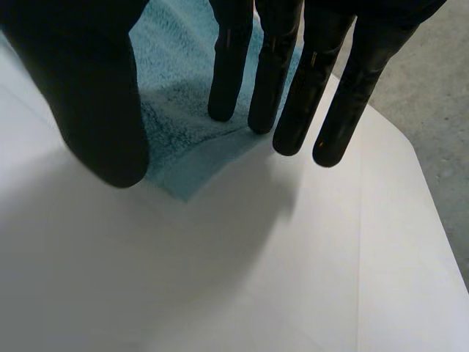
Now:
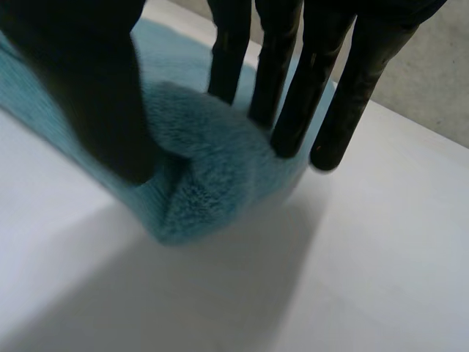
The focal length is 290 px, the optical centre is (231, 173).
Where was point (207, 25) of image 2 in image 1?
out of view
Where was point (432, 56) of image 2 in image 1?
out of view
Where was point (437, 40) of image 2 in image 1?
out of view
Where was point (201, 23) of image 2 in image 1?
out of view
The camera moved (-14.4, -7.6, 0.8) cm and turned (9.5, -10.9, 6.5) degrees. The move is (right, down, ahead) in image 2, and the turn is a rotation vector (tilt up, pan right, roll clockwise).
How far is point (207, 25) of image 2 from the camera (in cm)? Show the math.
Same point in image 1: out of view, so can't triangulate
Estimated depth ≈ 65.6 cm
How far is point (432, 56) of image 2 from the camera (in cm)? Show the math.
Same point in image 1: out of view, so can't triangulate
Estimated depth ≈ 51.4 cm
